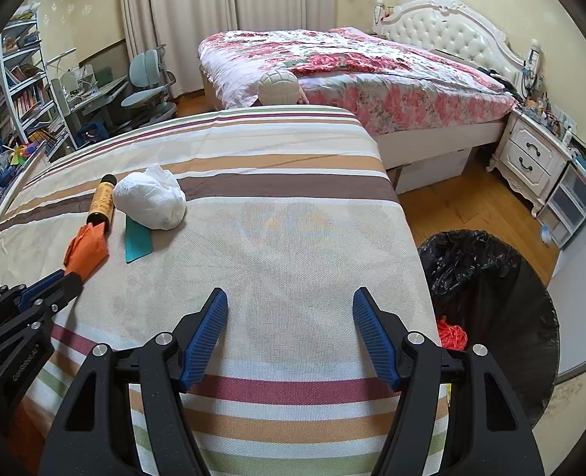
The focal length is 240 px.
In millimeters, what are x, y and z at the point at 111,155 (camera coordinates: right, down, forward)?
(-262, -118, 249)

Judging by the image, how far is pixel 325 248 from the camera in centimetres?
14.3

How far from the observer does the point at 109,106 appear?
1.654 meters

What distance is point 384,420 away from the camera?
81 millimetres

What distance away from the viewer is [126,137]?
281mm

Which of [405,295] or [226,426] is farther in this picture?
[405,295]

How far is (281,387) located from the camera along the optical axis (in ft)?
0.309

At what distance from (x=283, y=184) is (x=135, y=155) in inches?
8.12

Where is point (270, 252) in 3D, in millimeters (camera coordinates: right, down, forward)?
(-14, 9, 141)

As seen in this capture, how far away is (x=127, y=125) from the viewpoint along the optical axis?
177.2 centimetres

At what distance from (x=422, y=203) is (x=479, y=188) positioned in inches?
21.85

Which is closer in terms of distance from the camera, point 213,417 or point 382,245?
point 213,417

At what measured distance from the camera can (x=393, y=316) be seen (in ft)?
0.291

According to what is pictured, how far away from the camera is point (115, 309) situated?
4.52 inches

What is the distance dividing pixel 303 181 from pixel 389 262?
0.091 meters

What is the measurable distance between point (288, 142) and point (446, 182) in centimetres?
131.5
